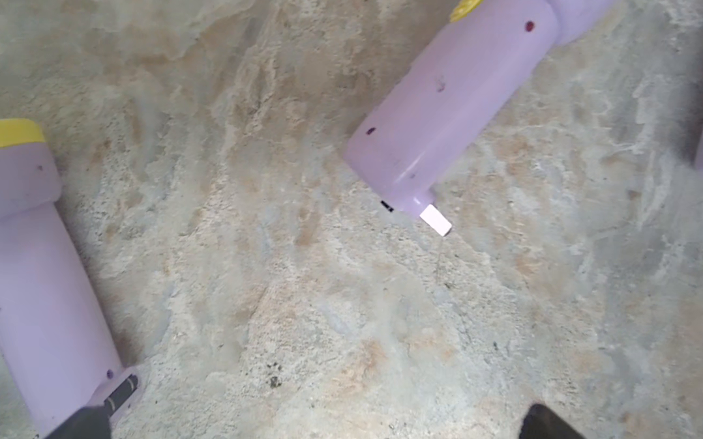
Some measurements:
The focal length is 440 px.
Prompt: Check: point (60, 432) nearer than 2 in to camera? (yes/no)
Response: No

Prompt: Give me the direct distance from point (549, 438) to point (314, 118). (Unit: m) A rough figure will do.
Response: 0.14 m

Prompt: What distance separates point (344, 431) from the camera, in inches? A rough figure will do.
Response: 8 in

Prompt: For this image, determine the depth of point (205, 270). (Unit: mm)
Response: 193 mm

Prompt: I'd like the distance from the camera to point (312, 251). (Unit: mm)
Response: 195 mm

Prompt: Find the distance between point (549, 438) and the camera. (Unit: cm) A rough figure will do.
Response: 9 cm

